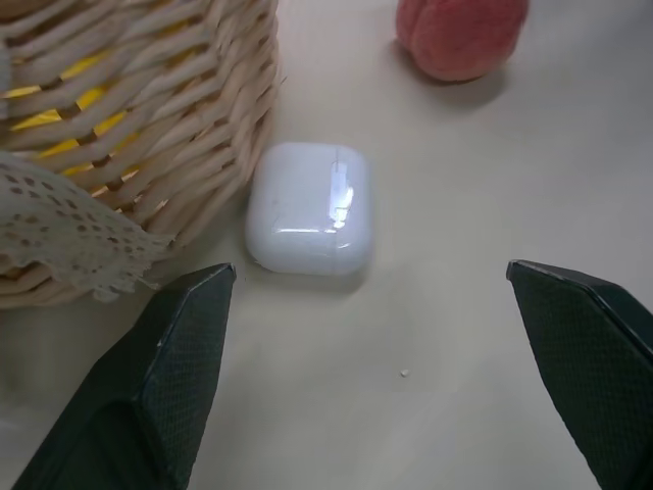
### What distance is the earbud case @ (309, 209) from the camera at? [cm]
around 14.6 cm

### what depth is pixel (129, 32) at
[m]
around 0.086 m

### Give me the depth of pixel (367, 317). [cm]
around 14.8 cm

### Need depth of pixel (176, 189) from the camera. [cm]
around 12.5 cm

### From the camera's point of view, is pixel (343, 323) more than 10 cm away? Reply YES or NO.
YES

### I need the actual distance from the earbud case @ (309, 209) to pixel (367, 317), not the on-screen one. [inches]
around 1.8 in

